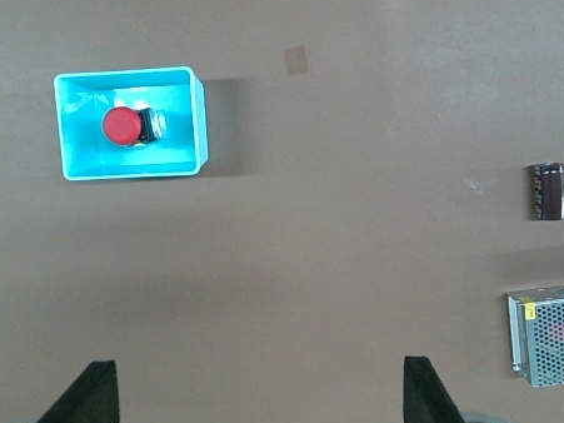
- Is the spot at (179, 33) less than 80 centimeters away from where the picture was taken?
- Yep
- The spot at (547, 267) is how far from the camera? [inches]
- Roughly 21.7 inches
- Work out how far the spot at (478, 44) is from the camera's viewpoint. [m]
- Roughly 0.518 meters
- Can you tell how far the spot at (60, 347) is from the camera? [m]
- Roughly 0.610 meters
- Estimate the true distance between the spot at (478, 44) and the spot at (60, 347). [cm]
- Roughly 60.9 centimeters
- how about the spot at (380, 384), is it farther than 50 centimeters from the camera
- Yep
